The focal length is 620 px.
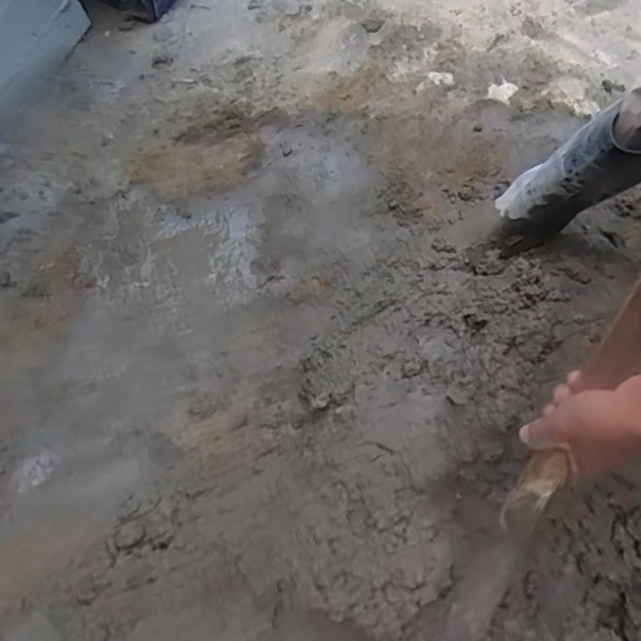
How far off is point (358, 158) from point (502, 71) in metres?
0.35

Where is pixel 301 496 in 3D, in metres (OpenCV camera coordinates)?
(-0.021, 0.198, 0.819)

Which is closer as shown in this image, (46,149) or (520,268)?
(520,268)

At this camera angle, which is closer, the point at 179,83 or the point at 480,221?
the point at 480,221

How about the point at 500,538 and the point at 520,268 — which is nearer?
the point at 500,538

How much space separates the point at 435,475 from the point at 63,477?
1.808ft

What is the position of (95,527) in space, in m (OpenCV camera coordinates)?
(-0.310, 0.269, 0.961)

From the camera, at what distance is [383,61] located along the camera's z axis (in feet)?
3.76

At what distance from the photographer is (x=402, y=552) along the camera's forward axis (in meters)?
0.74

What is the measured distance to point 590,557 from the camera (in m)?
0.80

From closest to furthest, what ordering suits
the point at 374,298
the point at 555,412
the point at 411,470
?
the point at 555,412
the point at 411,470
the point at 374,298

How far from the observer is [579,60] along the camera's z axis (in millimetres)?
1135

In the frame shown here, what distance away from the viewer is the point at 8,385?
3.310 feet

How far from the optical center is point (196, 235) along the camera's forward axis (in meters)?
1.06

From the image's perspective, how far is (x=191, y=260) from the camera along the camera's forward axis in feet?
3.47

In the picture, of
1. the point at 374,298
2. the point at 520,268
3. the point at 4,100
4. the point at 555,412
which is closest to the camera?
the point at 555,412

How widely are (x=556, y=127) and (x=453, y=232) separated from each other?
0.34 m

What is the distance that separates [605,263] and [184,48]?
2.870 feet

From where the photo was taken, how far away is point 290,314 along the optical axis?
3.384ft

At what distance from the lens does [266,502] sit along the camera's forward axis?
0.87 metres

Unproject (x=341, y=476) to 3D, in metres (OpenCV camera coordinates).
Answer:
(0.026, 0.173, 0.802)

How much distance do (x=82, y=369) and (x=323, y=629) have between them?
0.50 m

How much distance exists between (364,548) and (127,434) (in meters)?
0.43
